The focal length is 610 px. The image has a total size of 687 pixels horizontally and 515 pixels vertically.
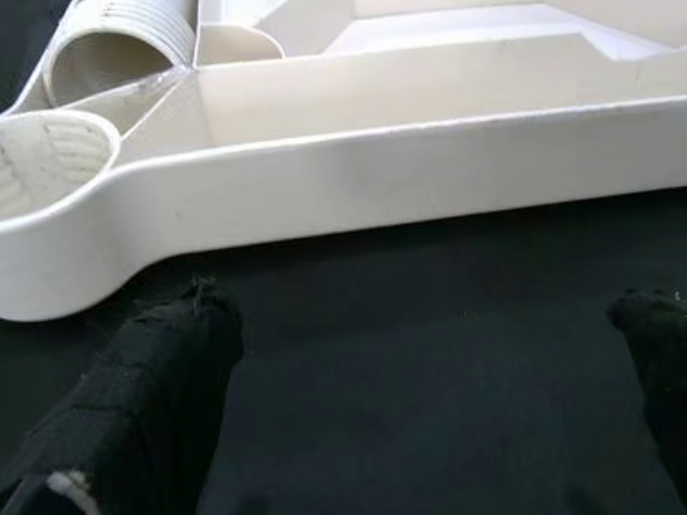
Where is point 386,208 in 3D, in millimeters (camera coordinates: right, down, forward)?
(12, -14, 174)

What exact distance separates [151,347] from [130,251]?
0.313ft

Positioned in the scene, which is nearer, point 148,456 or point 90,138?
point 148,456

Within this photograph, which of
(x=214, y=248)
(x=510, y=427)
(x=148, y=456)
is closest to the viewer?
(x=148, y=456)

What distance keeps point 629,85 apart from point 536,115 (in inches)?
3.14

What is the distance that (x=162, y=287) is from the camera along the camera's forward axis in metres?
0.178

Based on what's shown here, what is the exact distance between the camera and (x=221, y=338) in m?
0.094

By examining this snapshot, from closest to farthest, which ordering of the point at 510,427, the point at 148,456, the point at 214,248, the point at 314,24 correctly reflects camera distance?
the point at 148,456
the point at 510,427
the point at 214,248
the point at 314,24

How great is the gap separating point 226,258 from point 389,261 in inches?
1.90

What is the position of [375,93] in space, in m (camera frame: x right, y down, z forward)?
(0.011, -0.055, 0.205)

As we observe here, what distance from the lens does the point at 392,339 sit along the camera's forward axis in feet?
0.512

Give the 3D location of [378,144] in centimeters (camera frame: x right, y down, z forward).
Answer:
(0.9, -2.9, 15.7)

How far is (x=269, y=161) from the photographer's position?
0.157 meters

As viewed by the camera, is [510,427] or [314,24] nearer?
[510,427]

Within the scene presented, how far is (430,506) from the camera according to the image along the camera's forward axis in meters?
0.125

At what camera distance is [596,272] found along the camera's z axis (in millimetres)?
168

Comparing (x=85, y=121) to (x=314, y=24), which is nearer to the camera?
(x=85, y=121)

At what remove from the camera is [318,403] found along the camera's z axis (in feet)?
0.472

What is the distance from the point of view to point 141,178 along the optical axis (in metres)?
0.154

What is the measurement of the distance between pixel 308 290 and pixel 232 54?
10.0 cm

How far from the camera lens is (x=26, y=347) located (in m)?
0.164

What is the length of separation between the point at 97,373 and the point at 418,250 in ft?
0.391

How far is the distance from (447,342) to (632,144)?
0.080 meters
